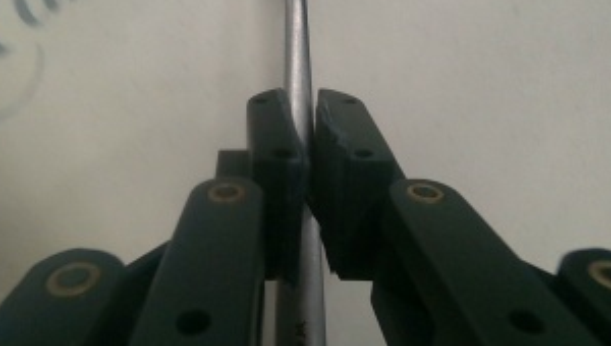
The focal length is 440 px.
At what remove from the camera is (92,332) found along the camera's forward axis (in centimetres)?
5.3

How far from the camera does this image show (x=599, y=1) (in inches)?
6.36

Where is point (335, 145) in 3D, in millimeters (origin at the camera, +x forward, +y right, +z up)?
(86, 5, 5)

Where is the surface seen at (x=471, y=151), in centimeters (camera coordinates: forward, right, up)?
(13.9, 5.0, 0.7)

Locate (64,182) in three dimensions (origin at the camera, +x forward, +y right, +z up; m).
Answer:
(0.107, -0.061, -0.002)

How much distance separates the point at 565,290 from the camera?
6.5 cm

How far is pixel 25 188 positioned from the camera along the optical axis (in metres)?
0.10

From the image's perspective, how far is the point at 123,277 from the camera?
63 millimetres

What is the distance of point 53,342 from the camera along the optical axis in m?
0.05

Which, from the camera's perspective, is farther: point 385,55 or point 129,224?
point 385,55

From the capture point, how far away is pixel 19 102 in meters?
0.11

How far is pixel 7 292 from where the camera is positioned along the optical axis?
3.93 inches

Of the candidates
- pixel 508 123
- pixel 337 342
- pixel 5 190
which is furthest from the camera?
pixel 508 123

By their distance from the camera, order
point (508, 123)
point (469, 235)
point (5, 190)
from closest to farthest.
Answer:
1. point (469, 235)
2. point (5, 190)
3. point (508, 123)

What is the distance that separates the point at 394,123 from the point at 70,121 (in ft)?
0.29

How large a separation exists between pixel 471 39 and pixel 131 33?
0.10m

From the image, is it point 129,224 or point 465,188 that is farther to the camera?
point 465,188

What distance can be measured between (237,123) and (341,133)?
0.136ft

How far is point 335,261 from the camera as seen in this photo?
0.09m

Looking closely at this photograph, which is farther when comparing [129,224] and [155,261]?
[129,224]

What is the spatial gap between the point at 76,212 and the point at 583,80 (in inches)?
6.45

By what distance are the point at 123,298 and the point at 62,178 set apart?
60 millimetres
